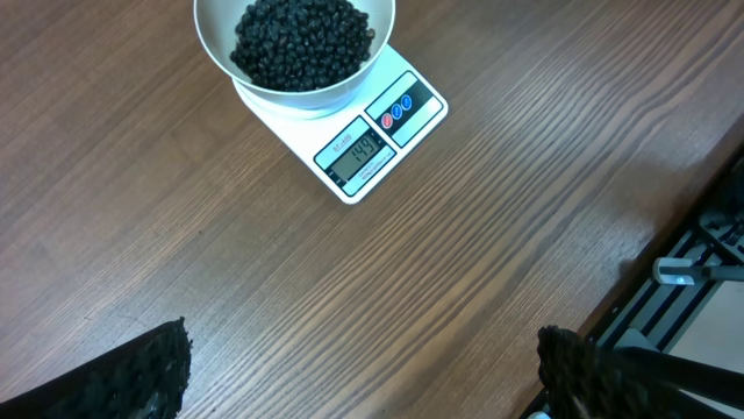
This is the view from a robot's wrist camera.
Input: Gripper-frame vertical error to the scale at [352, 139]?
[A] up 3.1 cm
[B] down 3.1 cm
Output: B
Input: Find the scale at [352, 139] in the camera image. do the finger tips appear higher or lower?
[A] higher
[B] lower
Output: B
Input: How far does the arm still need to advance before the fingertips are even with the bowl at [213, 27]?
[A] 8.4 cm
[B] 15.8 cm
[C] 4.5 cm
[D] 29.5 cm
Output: D
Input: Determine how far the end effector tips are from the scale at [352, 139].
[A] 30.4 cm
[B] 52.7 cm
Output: A
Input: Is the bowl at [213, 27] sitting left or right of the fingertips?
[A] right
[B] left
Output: B
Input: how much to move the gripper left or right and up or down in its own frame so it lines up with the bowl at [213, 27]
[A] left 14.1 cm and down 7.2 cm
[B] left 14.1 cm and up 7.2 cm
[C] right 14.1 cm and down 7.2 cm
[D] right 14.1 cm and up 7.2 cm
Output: B
